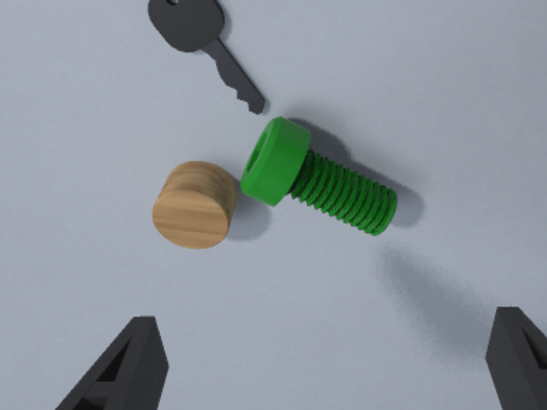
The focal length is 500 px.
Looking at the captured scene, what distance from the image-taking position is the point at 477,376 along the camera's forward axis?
27.7 cm

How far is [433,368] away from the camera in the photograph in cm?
27.6

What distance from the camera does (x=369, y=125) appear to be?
0.187 m

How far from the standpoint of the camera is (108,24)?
17.5cm

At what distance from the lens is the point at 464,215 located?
20.8cm

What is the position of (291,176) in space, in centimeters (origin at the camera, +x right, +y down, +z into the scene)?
(0.7, -1.0, 17.0)

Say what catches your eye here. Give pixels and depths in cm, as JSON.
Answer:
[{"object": "key", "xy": [200, 31], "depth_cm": 16.9}, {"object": "cylinder", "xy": [195, 205], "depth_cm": 19.4}, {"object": "bolt", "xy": [314, 180], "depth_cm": 17.8}]

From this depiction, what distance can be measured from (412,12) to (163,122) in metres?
0.100

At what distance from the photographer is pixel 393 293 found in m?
0.242

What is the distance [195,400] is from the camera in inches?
12.52

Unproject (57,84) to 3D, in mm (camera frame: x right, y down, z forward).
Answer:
(-78, -45, 192)

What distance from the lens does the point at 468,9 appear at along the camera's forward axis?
0.156 m
